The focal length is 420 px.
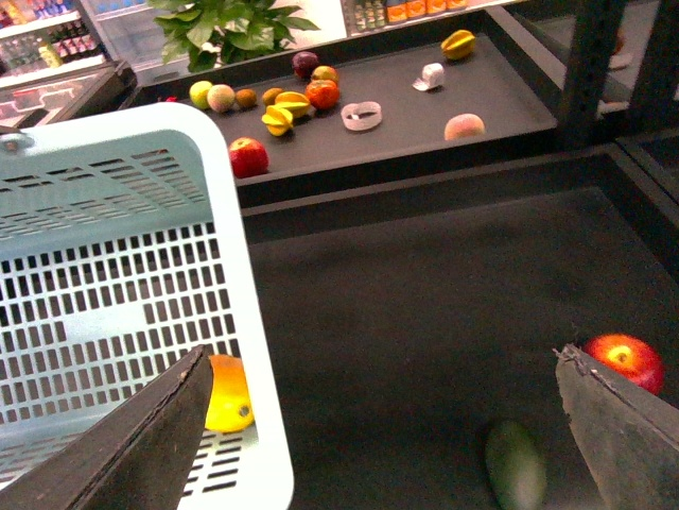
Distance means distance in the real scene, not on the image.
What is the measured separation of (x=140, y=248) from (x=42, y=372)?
0.569 feet

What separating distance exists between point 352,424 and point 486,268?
0.321 m

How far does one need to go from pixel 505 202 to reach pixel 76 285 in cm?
67.6

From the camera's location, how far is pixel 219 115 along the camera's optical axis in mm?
1265

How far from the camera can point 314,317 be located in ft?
2.193

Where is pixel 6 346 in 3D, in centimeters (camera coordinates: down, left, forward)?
(9.5, 36.7, 46.1)

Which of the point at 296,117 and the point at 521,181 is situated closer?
the point at 521,181

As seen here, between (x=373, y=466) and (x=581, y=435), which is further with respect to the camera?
(x=373, y=466)

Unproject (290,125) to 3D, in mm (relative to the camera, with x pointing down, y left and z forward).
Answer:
(-348, 130, 1093)

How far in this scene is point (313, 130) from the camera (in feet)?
3.584

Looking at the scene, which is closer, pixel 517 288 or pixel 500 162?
pixel 517 288

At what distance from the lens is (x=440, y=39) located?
1.339m

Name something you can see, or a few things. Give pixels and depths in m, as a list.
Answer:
- green fruit (517, 463): 0.428 m
- mango (227, 395): 0.368 m
- red apple (625, 359): 0.460 m

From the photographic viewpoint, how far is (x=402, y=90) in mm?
1146

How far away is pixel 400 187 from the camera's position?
2.452 ft

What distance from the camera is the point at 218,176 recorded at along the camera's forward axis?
268mm

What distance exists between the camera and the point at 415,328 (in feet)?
2.035
